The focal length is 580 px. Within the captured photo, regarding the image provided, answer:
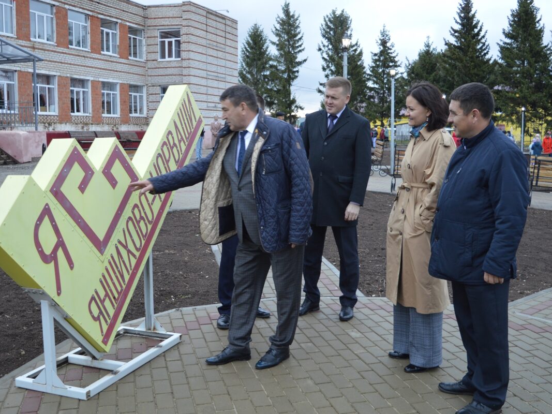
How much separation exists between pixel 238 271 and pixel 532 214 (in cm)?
960

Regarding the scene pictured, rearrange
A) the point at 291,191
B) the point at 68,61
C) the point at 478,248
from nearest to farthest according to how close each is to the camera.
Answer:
the point at 478,248, the point at 291,191, the point at 68,61

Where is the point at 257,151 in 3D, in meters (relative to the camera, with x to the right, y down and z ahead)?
(-0.13, -0.38, 4.00)

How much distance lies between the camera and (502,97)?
4489cm

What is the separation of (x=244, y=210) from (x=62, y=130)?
91.2ft

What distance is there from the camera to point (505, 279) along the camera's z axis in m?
3.32

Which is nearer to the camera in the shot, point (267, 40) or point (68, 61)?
point (68, 61)

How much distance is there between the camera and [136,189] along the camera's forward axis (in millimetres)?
4153

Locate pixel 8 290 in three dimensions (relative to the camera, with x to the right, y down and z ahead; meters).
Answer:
(-2.74, 0.85, 5.89)

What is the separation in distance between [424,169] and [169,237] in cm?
530

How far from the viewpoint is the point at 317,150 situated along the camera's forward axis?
5.17 meters

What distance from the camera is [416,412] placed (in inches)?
140

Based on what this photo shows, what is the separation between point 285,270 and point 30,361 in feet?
6.45

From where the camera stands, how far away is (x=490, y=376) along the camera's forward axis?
11.4 feet

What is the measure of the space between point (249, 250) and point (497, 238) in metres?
1.73

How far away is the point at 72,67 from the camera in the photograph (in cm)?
3057

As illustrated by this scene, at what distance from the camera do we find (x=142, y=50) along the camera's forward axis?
118 feet

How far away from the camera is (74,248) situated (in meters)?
3.57

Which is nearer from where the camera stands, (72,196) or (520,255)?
(72,196)

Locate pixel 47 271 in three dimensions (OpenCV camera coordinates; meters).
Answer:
(-1.31, 0.37, 3.29)

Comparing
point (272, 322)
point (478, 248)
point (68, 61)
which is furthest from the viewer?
point (68, 61)

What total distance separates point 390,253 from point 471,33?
151 feet
